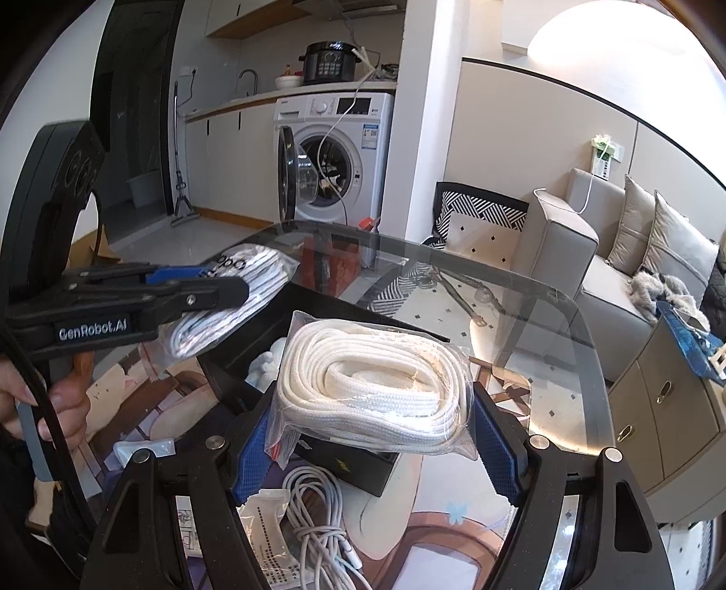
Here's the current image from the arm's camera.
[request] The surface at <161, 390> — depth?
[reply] About 9.1 inches.
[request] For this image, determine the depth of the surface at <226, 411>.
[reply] About 8.8 inches.
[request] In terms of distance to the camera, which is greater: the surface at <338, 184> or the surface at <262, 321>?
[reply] The surface at <338, 184>.
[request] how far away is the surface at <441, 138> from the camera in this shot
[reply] About 48.3 inches.
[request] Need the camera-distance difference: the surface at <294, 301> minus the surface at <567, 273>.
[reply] About -17.0 inches.
